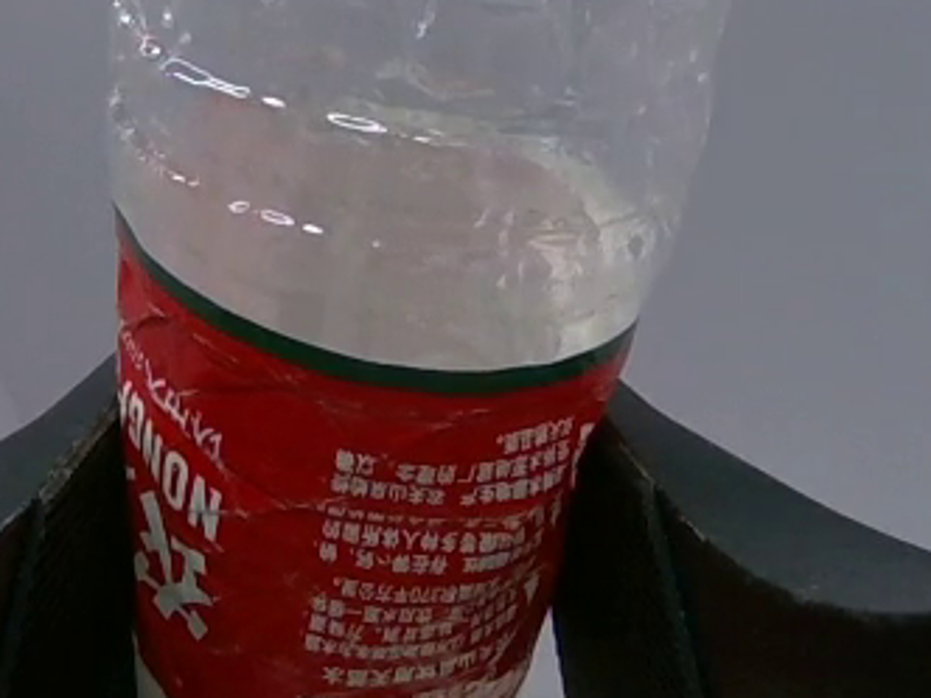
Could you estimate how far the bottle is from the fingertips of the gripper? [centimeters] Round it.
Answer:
6 cm
